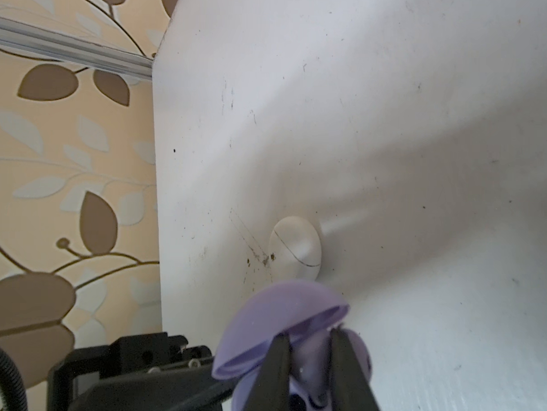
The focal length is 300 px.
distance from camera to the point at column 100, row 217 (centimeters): 60.6
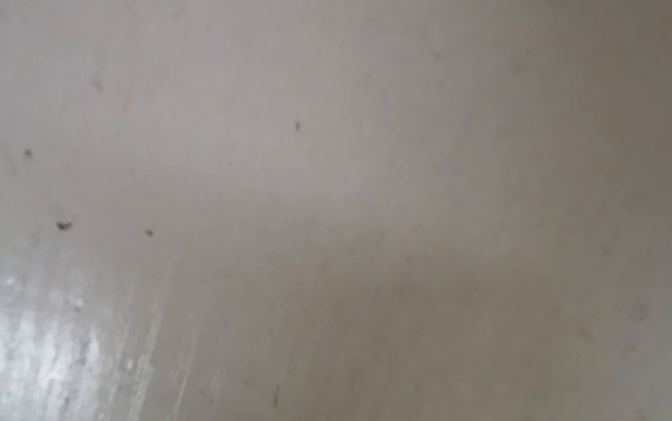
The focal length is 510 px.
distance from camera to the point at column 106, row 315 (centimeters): 7.6
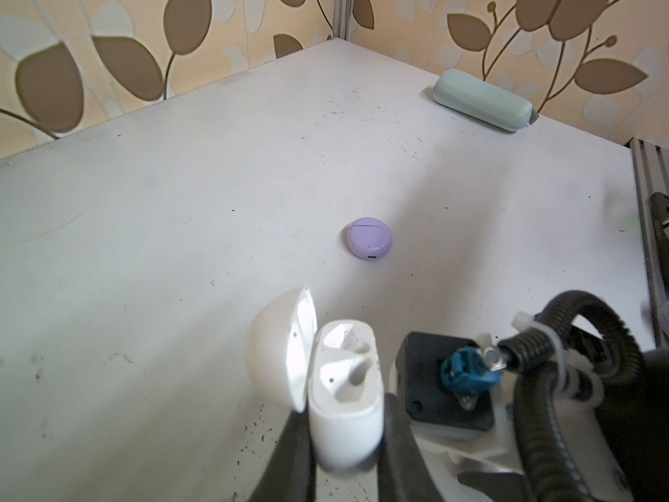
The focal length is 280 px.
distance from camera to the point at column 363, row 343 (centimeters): 8.7
